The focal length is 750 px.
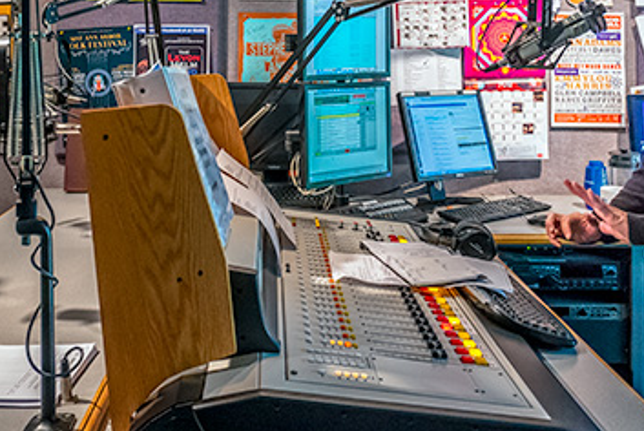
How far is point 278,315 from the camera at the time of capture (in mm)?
1146

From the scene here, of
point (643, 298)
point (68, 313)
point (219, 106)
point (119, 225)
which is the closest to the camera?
point (119, 225)

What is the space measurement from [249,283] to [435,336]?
1.13 ft

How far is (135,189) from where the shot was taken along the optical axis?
94cm

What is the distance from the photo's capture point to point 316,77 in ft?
7.96

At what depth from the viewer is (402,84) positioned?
2974mm

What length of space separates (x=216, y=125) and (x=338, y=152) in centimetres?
63

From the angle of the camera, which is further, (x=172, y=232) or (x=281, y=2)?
(x=281, y=2)

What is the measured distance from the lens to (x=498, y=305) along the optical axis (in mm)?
1387

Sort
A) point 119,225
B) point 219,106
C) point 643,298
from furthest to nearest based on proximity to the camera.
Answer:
point 643,298, point 219,106, point 119,225

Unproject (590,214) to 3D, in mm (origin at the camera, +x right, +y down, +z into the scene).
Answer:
(617, -10, 1849)

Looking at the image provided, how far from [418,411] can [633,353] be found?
5.92 feet

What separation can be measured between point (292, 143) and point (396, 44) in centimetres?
79

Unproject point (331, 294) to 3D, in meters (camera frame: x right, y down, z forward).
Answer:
(0.01, 0.13, 1.32)

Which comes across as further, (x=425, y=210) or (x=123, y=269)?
(x=425, y=210)

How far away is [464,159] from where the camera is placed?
2.82 metres

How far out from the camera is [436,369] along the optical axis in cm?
107

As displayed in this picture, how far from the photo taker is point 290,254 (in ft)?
4.99

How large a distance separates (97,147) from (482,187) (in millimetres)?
2339

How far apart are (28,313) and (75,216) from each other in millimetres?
962

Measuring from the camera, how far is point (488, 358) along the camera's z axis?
1.16 metres

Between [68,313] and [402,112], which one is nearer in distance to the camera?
[68,313]

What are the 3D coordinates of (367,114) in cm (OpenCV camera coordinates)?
(15, -35, 255)
